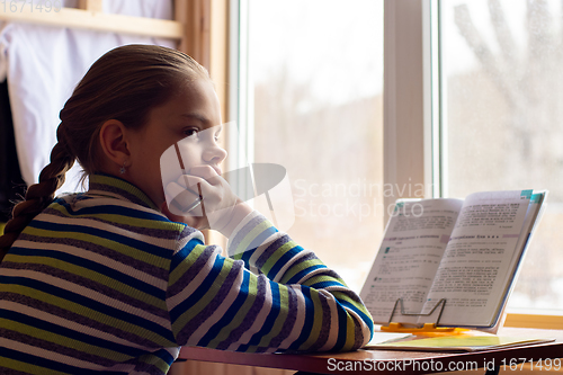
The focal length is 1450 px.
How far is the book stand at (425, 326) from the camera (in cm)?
184.2
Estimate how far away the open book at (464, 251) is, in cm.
188.5
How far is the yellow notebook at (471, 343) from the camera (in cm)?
165.4
